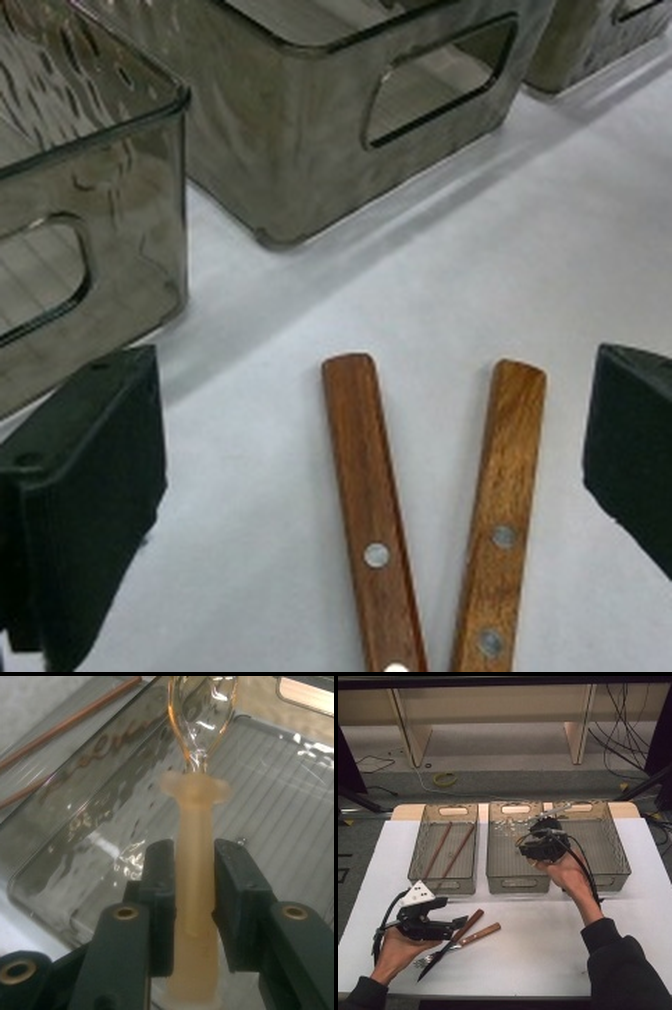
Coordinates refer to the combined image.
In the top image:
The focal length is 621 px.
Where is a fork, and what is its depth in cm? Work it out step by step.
Pixel: (499, 497)
Edge pixels: (473, 519), (529, 525)
Apparent span = √((529 - 473)² + (525 - 519)²) = 56 px
Physical span ≈ 1.5 cm
Depth = focal length · physical span / apparent span = 621 · 1.5 / 56 = 16.6 cm
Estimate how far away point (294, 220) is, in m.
0.213
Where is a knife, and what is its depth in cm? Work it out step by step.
Pixel: (372, 497)
Edge pixels: (344, 523), (401, 513)
Apparent span = √((401 - 344)² + (523 - 513)²) = 58 px
Physical span ≈ 1.4 cm
Depth = focal length · physical span / apparent span = 621 · 1.4 / 58 = 15.0 cm
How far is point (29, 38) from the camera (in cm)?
19.0
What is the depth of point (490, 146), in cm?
28.3
